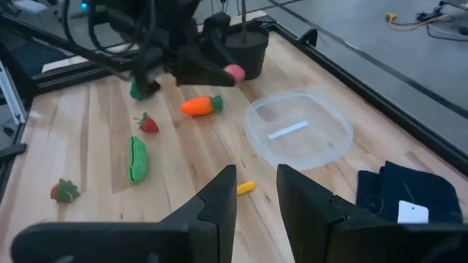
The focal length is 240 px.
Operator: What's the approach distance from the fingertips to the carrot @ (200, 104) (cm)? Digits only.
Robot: 39.4
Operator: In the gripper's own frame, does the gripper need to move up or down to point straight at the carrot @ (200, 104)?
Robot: down
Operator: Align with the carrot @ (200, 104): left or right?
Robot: left
